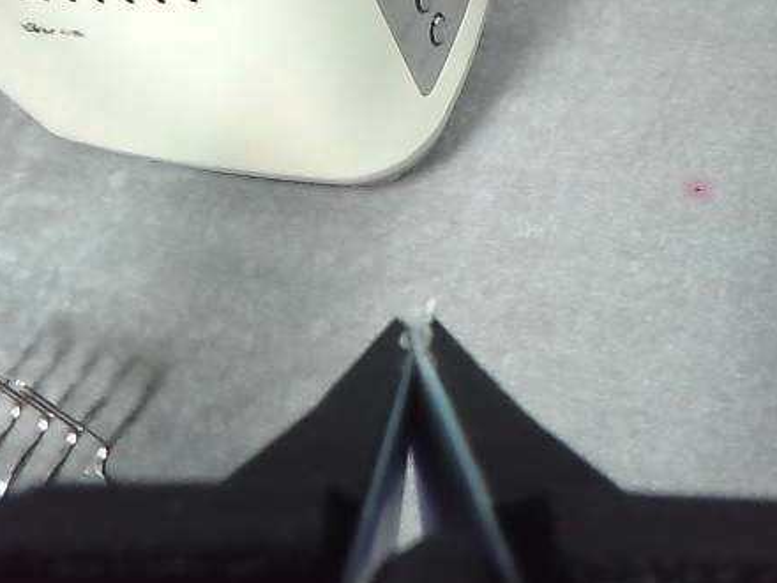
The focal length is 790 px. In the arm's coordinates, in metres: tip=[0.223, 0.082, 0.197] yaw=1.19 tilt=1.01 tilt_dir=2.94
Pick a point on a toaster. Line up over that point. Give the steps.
Toaster: at (205, 23)
Where the gripper would land: (570, 550)
Gap right in the image ~ -0.094 m
Gap up in the image ~ 0.150 m
Image right, in the arm's axes = (cos(yaw), sin(yaw)) = (cos(1.19), sin(1.19)) = (0.372, 0.928)
Image up, in the arm's axes = (-sin(yaw), cos(yaw)) = (-0.928, 0.372)
Move = gap right * image right + gap up * image up = -0.094 * (0.372, 0.928) + 0.150 * (-0.928, 0.372) = (-0.174, -0.031) m
New position = tip + move = (0.223, 0.082) + (-0.174, -0.031) = (0.049, 0.051) m
Distance to move = sqrt((-0.174)**2 + (-0.031)**2) = 0.177 m
Lined up before moving (within 0.02 m)? 0.177 >= 0.02, so no
